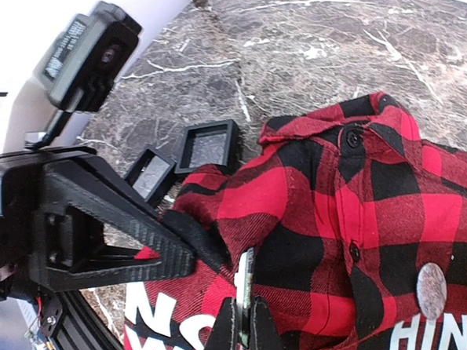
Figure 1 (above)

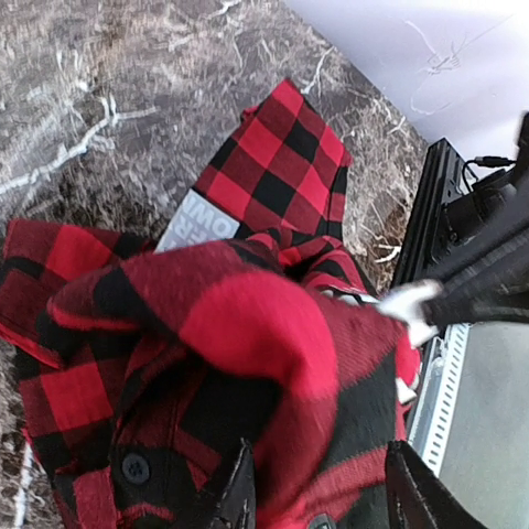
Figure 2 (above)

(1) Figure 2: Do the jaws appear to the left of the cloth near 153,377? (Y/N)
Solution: N
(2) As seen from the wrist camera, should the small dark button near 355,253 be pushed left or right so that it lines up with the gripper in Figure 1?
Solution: left
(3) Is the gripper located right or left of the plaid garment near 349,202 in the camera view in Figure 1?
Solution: left
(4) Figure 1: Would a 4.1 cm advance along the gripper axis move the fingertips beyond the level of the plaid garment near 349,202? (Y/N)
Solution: N
